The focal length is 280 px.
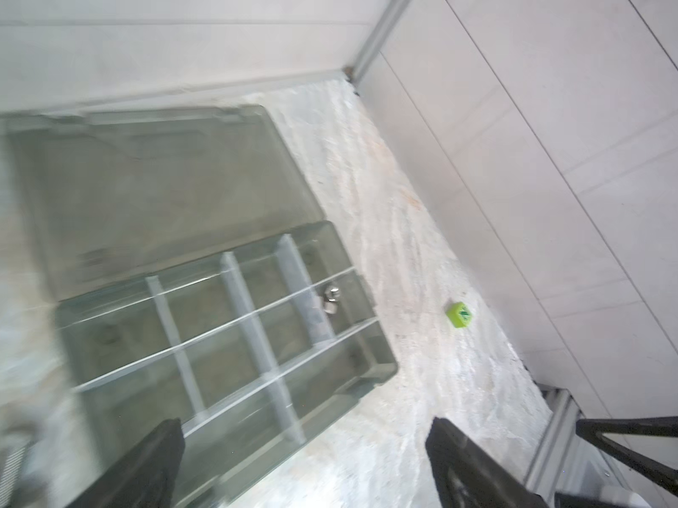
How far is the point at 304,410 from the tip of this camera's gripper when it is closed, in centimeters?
25.7

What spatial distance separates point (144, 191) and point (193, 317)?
0.149 meters

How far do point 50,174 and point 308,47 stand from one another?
17.09 inches

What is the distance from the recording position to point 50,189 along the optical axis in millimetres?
260

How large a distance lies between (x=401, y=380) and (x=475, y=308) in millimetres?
220

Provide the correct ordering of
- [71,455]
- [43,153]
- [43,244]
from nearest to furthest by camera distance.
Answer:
[71,455] < [43,244] < [43,153]

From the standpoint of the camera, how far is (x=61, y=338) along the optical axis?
22.2 centimetres

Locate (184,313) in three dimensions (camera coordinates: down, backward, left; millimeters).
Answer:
(59, -283, 165)

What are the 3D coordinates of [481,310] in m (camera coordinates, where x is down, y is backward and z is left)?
(0.099, -0.546, -0.254)

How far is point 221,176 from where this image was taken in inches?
14.35

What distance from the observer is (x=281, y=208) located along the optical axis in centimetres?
39.5

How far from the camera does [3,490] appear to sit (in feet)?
0.580

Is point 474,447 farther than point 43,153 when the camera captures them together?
No

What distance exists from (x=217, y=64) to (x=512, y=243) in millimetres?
594

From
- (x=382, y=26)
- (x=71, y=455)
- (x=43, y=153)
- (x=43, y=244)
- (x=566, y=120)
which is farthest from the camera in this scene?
(x=382, y=26)

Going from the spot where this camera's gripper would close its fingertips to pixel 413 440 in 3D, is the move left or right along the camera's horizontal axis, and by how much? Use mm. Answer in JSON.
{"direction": "right", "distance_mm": 109}

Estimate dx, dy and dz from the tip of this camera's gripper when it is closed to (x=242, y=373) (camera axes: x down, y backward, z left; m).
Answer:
(0.067, -0.205, 0.095)

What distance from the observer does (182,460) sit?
242 mm

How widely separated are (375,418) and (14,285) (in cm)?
40.5

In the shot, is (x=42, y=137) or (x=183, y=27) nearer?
(x=42, y=137)

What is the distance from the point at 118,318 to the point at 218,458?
162 mm

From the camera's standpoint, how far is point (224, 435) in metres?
0.267

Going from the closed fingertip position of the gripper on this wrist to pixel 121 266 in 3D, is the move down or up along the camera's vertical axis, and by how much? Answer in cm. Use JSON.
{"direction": "up", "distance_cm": 4.4}

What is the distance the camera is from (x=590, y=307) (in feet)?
1.809

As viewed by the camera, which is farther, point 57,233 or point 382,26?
point 382,26

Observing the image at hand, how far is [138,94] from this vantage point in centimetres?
35.2

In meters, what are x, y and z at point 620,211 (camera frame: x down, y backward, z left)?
(-0.057, -0.485, -0.418)
